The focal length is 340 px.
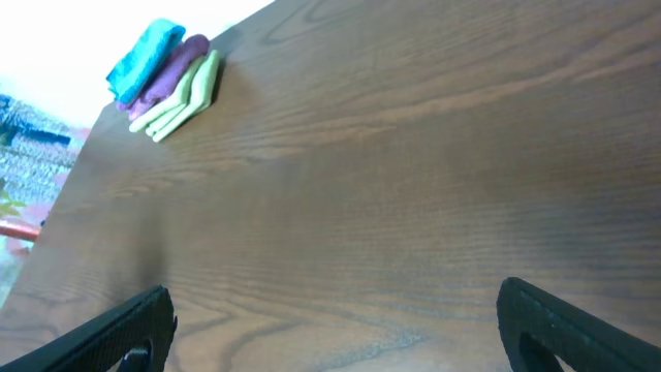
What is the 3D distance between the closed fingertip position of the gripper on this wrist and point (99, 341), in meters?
0.05

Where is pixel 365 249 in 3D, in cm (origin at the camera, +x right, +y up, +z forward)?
(3.1, -5.4, 27.8)

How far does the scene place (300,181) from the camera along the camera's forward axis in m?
0.36

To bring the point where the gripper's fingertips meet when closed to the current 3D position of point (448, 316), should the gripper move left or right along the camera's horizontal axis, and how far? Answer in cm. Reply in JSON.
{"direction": "right", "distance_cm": 8.1}

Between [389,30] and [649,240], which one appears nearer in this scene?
[649,240]

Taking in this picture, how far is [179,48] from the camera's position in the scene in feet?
1.86

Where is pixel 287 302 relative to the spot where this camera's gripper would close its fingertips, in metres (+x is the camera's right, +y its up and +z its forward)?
(-0.036, -0.071, 0.207)

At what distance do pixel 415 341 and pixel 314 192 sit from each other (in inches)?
6.56

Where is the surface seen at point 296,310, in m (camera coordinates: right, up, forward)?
(-0.027, -0.110, 0.292)

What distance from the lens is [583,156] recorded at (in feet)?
0.70

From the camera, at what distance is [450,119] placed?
11.16 inches

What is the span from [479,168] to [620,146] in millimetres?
82

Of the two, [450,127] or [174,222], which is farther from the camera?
[174,222]

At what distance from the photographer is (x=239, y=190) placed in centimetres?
41.4

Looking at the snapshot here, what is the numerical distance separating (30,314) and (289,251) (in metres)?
0.64

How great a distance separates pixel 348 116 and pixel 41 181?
3.868 ft

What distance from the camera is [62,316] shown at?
21.80 inches

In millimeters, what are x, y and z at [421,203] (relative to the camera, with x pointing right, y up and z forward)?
(75, -15, 267)

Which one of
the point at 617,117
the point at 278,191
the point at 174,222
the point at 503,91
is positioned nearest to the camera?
the point at 617,117

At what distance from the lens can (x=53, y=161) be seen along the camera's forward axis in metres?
1.09

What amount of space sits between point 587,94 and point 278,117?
31.8cm

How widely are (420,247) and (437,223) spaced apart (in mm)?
22

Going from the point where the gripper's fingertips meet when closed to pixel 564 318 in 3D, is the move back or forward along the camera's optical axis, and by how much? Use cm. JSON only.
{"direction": "back", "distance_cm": 2.6}

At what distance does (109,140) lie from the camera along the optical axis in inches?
31.77

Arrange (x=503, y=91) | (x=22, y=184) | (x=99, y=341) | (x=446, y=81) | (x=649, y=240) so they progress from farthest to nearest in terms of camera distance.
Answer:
1. (x=22, y=184)
2. (x=446, y=81)
3. (x=503, y=91)
4. (x=649, y=240)
5. (x=99, y=341)

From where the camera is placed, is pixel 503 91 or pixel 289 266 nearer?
pixel 503 91

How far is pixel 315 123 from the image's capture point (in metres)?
0.38
